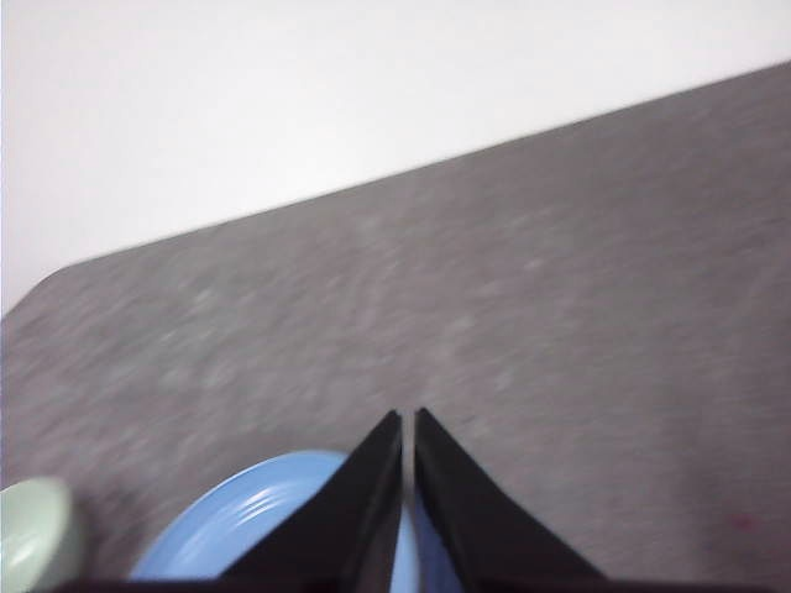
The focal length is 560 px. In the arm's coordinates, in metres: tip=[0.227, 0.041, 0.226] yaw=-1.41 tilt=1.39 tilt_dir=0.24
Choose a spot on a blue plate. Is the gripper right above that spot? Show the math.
Blue plate: pixel (240, 525)
Spot straight below the gripper: below the picture
Error right in the picture ≈ -0.202 m
Error up in the picture ≈ 0.149 m
Picture right, in the arm's axes = (cos(yaw), sin(yaw)) = (cos(-1.41), sin(-1.41)) = (0.160, -0.987)
Picture up, in the arm's axes = (-sin(yaw), cos(yaw)) = (0.987, 0.160)
Move = error right * picture right + error up * picture up = -0.202 * (0.160, -0.987) + 0.149 * (0.987, 0.160) = (0.115, 0.223) m
New position = tip + move = (0.227, 0.041) + (0.115, 0.223) = (0.342, 0.264) m
Length of the move = sqrt(0.115^2 + 0.223^2) = 0.251 m
Lined up (within 0.02 m)? 0.251 >= 0.02, so no
